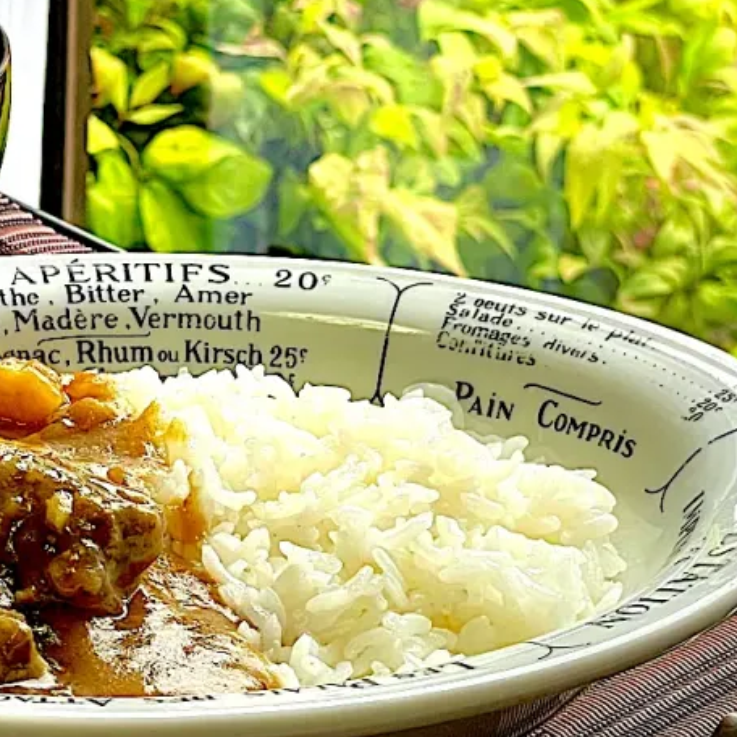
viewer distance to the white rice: 58.8 cm.
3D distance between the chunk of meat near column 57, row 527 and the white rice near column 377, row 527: 6.7 cm.
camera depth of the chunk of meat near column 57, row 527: 55.1 cm.
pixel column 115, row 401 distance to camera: 63.0 cm.
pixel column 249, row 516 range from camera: 60.0 cm.
